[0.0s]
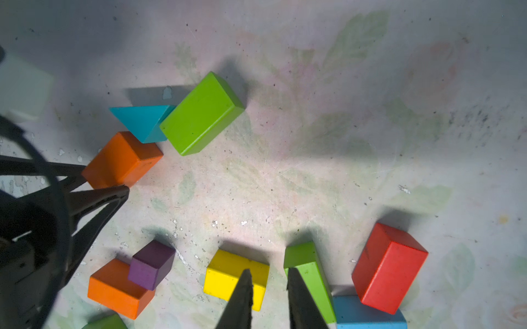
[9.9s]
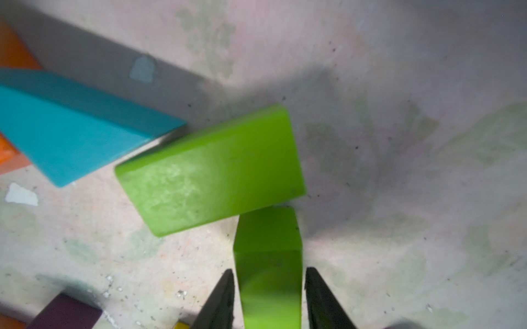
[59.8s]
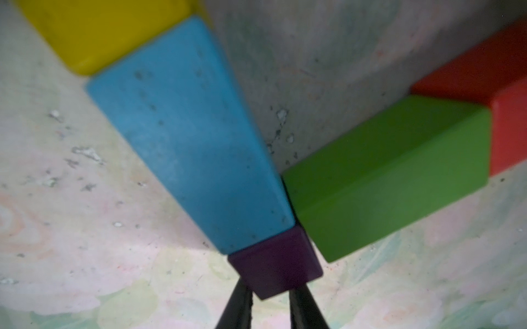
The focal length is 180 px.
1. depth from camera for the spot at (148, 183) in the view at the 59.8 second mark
About 79 millimetres from the camera.
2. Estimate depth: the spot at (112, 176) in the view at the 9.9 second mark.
Depth: 94 millimetres.
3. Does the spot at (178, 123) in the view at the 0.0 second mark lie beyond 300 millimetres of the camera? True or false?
False.
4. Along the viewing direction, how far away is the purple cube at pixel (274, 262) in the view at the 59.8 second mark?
The camera is 67 millimetres from the purple cube at pixel (274, 262) in the view at the 59.8 second mark.
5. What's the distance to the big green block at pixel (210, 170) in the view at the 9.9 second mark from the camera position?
About 62 millimetres.
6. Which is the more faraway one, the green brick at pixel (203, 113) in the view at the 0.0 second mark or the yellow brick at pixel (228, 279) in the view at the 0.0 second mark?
I'd go with the yellow brick.
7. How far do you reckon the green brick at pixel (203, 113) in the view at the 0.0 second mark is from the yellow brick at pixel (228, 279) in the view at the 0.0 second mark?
140 millimetres
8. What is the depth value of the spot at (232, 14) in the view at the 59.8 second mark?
It's about 57 millimetres away.
